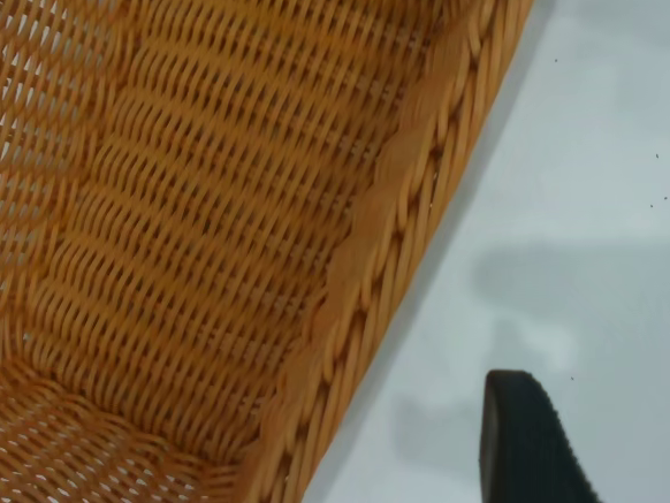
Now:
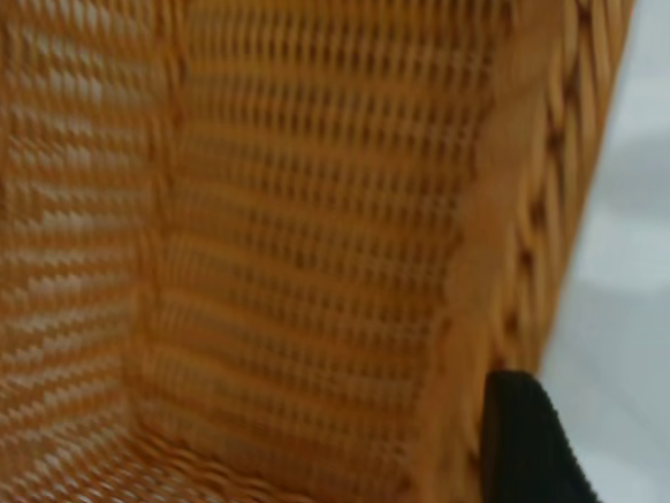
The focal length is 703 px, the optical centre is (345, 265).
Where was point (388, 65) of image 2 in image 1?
[318, 81]
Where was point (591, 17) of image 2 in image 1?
[477, 68]
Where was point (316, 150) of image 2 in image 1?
[241, 135]
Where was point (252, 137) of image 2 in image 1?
[188, 113]
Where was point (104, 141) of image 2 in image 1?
[51, 86]
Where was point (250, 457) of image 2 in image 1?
[116, 396]
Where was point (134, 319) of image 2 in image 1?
[33, 251]
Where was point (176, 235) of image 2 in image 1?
[95, 183]
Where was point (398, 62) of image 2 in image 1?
[326, 81]
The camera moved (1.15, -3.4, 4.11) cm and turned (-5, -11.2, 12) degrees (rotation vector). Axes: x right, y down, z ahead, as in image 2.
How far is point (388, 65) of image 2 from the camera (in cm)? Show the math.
Same point in image 1: (318, 81)
Lens distortion: small
Corrected for the turn = (318, 81) rotated by (5, 11.2, -12) degrees = (411, 8)
Parallax in y = 8 - 65 = -57 px
Pixels from centre = 8 - 265 = -257 px
Depth = (focal length * move down - pixels from centre * move ahead) / parallax = (703 * (-3.4) - (-257) * 4.11) / (-57) = (-2390.2 - (-1056.27)) / (-57) = -1333.93 / (-57) = 23.4 cm
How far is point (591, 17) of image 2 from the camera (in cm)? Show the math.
Same point in image 1: (477, 68)
Lens distortion: small
Corrected for the turn = (477, 68) rotated by (5, 11.2, -12) degrees = (577, -53)
Parallax in y = -53 - 17 = -70 px
Pixels from centre = -53 - 265 = -318 px
Depth = (focal length * move down - pixels from centre * move ahead) / parallax = (703 * (-3.4) - (-318) * 4.11) / (-70) = (-2390.2 - (-1306.98)) / (-70) = -1083.22 / (-70) = 15.5 cm
